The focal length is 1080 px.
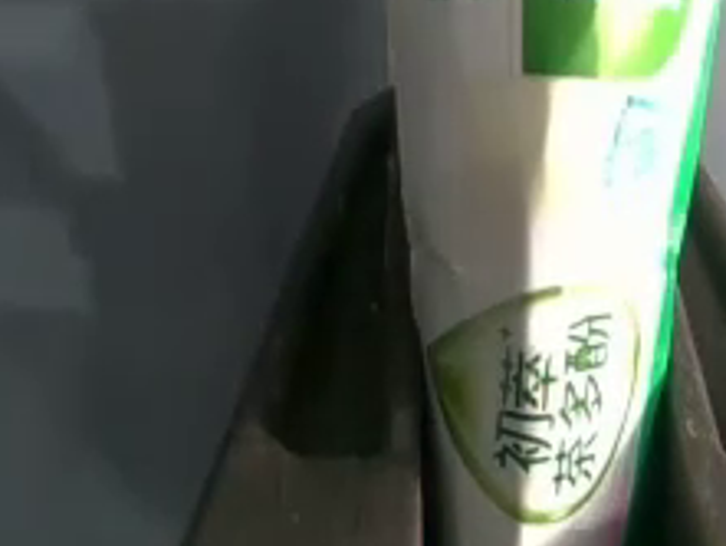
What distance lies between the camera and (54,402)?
18.1 cm

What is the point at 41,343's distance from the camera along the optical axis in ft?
0.588

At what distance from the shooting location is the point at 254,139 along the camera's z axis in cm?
16.7

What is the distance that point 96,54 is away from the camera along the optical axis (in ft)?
0.551

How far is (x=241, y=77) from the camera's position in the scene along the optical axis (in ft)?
0.541

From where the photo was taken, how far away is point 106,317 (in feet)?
0.577

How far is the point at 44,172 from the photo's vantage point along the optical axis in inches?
6.84

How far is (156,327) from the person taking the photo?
0.175 m
